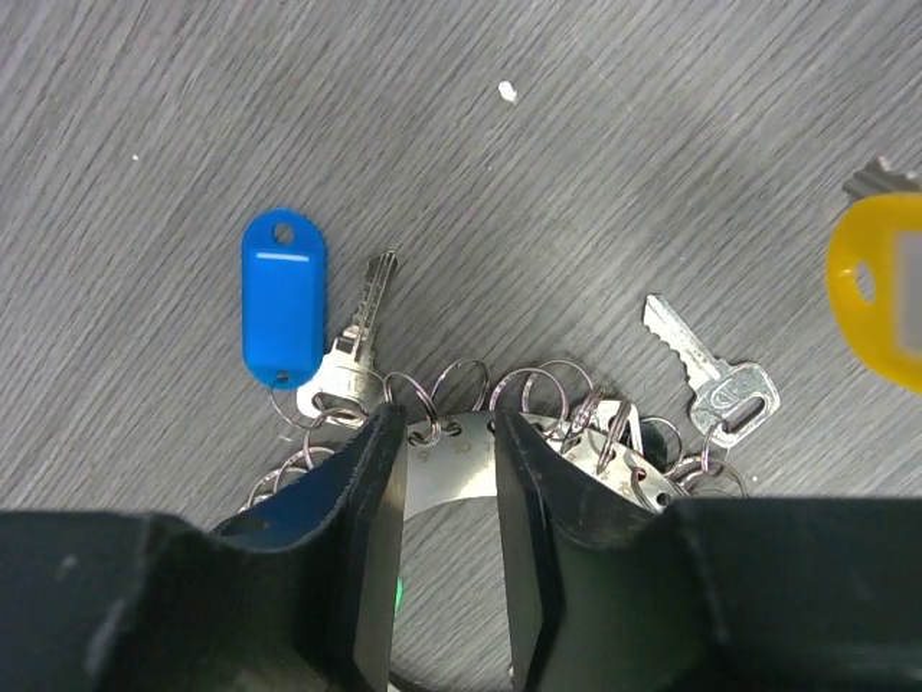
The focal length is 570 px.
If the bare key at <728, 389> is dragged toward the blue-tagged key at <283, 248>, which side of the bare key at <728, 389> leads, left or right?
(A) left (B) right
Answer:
(A)
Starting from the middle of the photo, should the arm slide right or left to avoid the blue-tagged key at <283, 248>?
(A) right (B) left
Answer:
(A)
